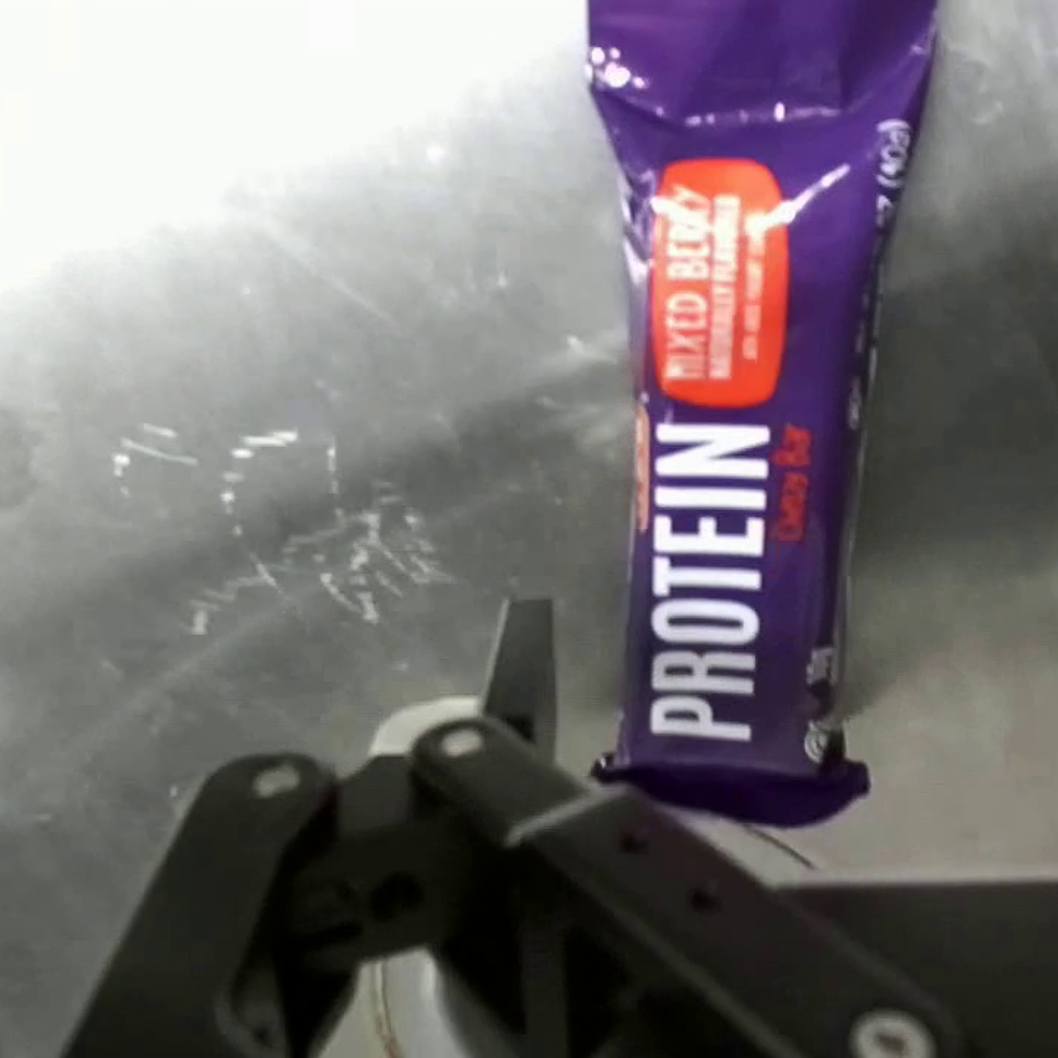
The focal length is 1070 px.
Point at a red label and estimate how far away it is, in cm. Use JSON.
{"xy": [722, 225], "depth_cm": 15.5}
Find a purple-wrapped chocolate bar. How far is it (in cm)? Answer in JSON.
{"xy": [754, 90], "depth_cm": 15.1}
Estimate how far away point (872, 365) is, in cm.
17.6
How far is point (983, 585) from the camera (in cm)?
18.8
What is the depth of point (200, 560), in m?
0.203
